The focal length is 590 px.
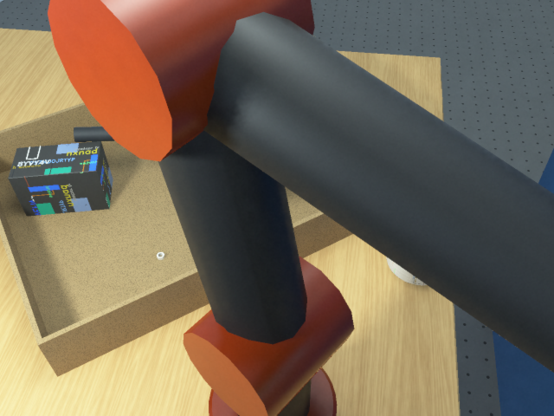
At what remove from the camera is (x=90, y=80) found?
34.3 cm

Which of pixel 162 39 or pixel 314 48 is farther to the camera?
pixel 314 48

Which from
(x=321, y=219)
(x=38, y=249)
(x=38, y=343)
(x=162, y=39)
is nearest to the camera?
(x=162, y=39)

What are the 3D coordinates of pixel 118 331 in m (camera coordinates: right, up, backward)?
(-0.191, -0.148, -0.702)

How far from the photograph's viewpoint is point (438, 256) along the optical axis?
307 mm

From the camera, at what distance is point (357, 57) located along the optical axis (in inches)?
44.98

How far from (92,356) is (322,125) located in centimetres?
52.3

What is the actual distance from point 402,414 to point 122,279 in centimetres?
39.7

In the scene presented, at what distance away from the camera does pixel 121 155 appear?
95.8cm

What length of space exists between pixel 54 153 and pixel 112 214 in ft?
0.39

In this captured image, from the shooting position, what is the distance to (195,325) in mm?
514

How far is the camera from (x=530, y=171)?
2017mm

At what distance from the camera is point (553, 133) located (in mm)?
2146

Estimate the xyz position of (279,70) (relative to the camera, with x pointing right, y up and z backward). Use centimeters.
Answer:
(0.1, 7.2, -30.9)

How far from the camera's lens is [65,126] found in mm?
941

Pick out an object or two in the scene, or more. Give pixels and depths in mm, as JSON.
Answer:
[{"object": "box", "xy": [61, 178], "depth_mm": 823}]

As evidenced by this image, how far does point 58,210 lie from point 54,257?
8.4 cm

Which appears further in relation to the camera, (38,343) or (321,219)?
(321,219)
